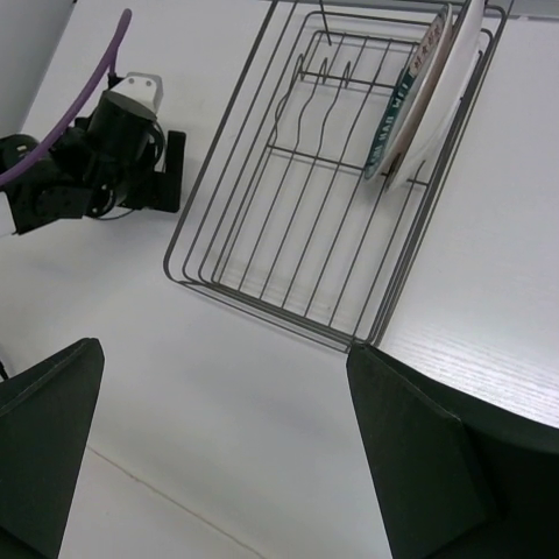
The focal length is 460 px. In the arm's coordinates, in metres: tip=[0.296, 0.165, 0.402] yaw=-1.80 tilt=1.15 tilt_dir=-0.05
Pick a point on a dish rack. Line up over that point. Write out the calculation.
Dish rack: at (284, 238)
Where the gripper would land: (359, 388)
Offset right in the picture: about -0.078 m
Offset up in the picture: about 0.188 m
Picture right, in the arm's axes = (cos(yaw), sin(yaw)) = (cos(-1.80), sin(-1.80)) = (-0.227, -0.974)
Picture up, in the arm's axes = (-sin(yaw), cos(yaw)) = (0.974, -0.227)
Move = offset right * picture right + offset up * picture up = -0.078 * (-0.227, -0.974) + 0.188 * (0.974, -0.227) = (0.201, 0.033) m
New position = tip + move = (0.296, 0.165) + (0.201, 0.033) = (0.497, 0.198) m
Distance to move = sqrt(0.201^2 + 0.033^2) = 0.204 m
Already lined up (within 0.02 m)? 0.204 >= 0.02, so no
